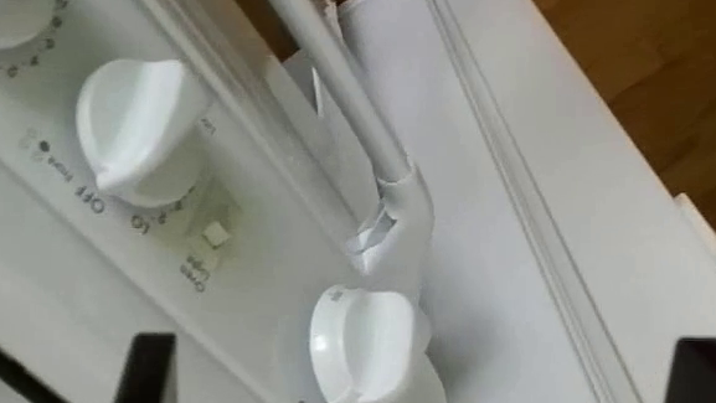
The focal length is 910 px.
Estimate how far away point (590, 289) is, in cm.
55.7
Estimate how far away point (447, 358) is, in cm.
59.6
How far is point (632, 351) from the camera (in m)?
0.507
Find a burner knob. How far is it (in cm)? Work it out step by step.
Location: (367, 323)
Edges: (312, 364), (424, 352)
Span in the image = √((424 - 312)² + (364 - 352)²) = 113 px
Physical span ≈ 4.4 cm
Distance = focal length · physical span / span in the image = 910 · 4.4 / 113 = 35.4 cm
